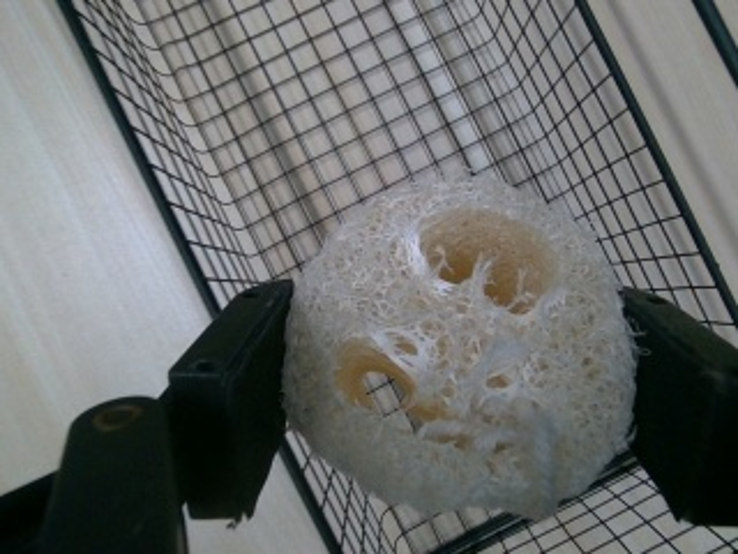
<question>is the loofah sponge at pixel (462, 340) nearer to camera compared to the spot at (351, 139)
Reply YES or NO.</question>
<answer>YES</answer>
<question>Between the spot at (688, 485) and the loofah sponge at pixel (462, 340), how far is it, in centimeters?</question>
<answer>around 3.8 centimeters</answer>
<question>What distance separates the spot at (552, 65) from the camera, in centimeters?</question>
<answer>around 22.7 centimeters</answer>
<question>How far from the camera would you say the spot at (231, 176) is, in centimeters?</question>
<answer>around 23.2 centimeters</answer>
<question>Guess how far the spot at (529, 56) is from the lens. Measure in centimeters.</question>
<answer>around 22.8 centimeters</answer>
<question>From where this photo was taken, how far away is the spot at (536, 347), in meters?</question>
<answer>around 0.077 meters</answer>
